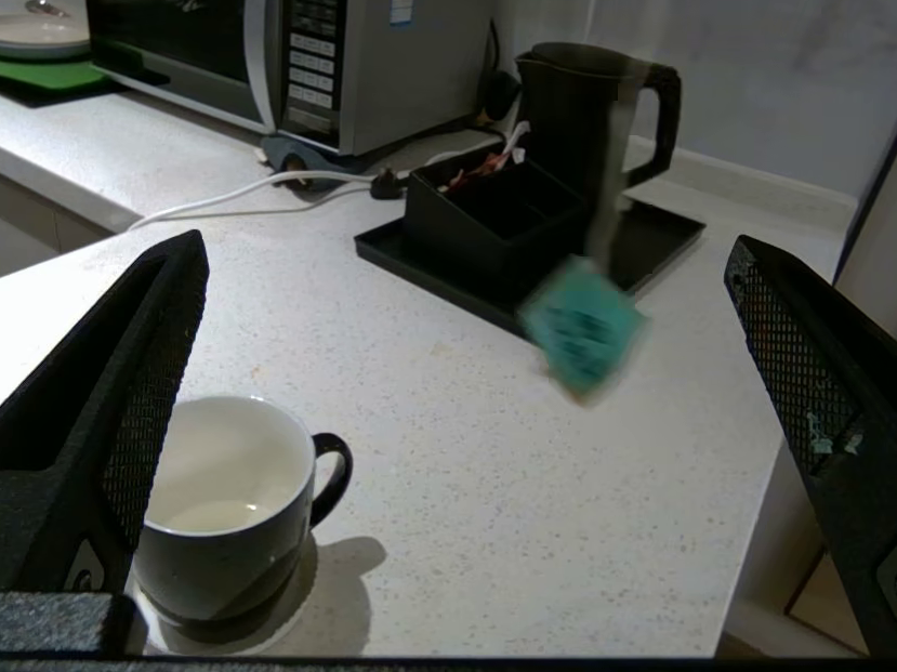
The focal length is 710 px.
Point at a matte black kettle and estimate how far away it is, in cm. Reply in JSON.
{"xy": [585, 83], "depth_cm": 71.7}
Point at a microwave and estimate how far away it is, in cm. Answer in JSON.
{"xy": [292, 15], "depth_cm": 80.6}
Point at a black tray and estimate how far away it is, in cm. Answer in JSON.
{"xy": [657, 232], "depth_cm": 81.5}
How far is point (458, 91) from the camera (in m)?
1.028
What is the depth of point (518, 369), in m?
0.578
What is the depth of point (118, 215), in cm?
75.7
